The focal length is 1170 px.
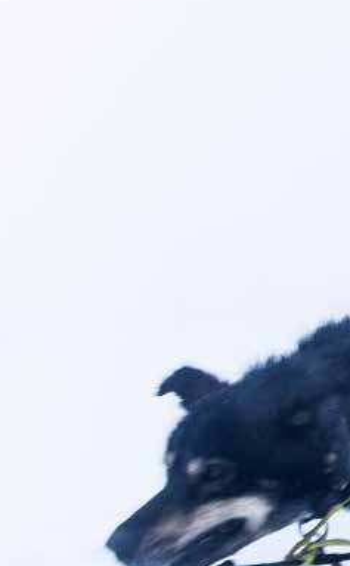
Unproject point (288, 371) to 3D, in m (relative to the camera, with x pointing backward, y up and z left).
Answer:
(-3.85, -0.29, -0.38)

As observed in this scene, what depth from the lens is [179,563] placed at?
3.57m

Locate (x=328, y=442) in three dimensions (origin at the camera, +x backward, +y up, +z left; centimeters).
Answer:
(-365, -50, -48)

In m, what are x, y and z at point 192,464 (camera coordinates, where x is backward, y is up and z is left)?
(-3.64, -0.57, -0.06)

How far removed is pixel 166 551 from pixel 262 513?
12.9 inches

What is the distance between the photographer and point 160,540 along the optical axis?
139 inches

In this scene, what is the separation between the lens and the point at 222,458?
11.9 ft

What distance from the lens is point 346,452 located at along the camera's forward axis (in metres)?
3.67

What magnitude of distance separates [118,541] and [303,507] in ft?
1.97

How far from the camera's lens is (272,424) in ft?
12.0

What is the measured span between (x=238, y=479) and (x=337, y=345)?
63 cm

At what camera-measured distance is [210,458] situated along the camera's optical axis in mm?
3619

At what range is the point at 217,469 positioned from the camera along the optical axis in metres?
3.61

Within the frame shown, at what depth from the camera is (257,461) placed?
3.62 metres

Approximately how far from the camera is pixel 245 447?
11.9 feet

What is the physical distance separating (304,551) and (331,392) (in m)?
0.54
